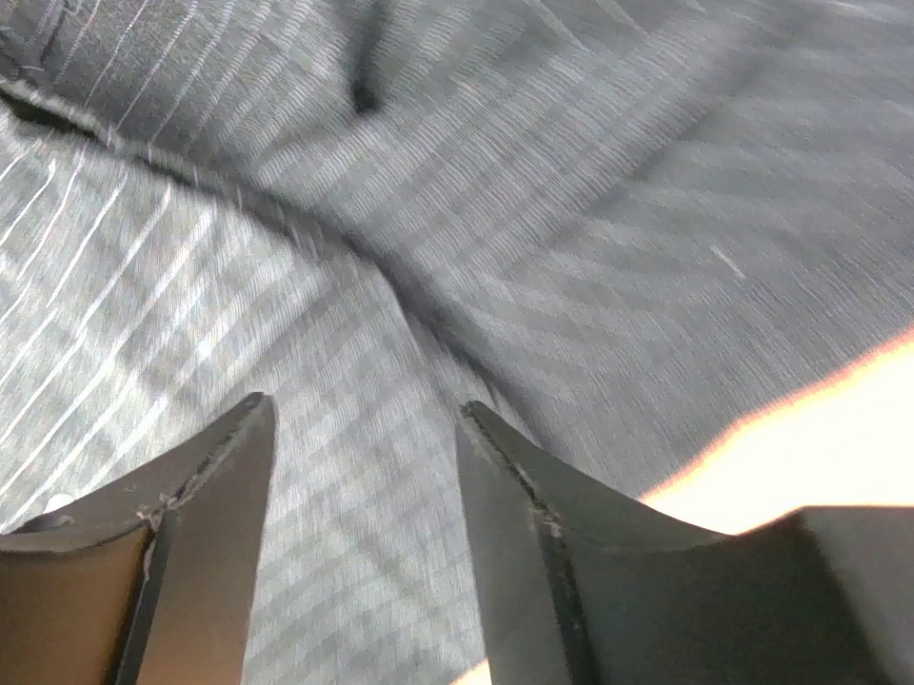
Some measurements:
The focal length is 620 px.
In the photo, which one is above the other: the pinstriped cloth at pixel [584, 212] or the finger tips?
the pinstriped cloth at pixel [584, 212]
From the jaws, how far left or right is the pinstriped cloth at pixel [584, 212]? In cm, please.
right 6.2 cm
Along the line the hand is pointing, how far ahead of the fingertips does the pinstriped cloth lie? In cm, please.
5.6 cm
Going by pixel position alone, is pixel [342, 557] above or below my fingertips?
below
